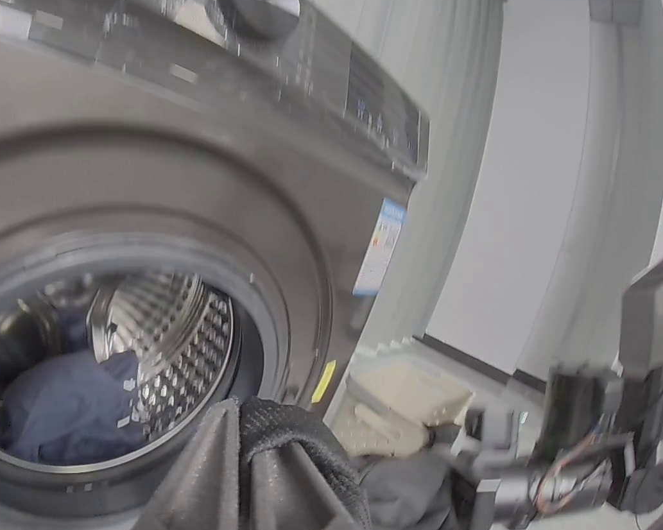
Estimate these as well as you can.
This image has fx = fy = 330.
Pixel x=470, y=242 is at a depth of 2368 mm.
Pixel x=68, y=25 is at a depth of 99 mm.
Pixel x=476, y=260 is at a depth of 2345 mm.
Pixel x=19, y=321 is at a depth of 343 mm.
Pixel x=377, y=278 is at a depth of 410 mm.
